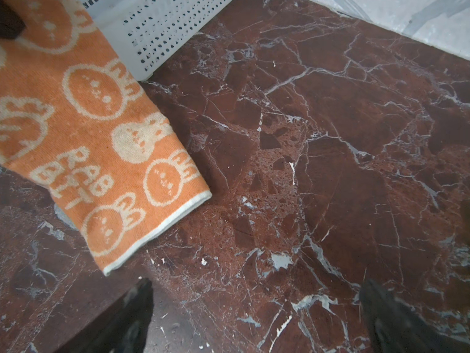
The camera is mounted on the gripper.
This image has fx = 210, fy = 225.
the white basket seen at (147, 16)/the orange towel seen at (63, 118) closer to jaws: orange towel
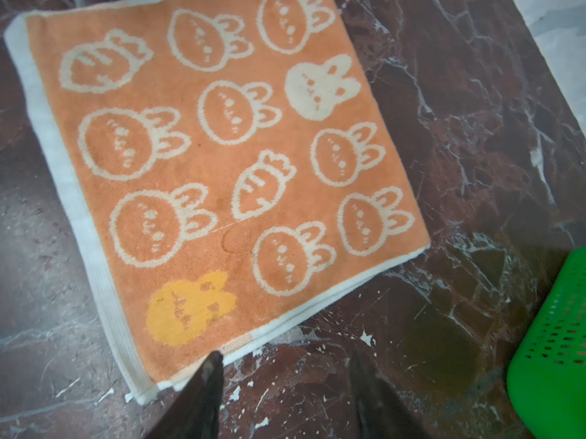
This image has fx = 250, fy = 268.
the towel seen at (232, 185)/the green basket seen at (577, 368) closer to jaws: towel
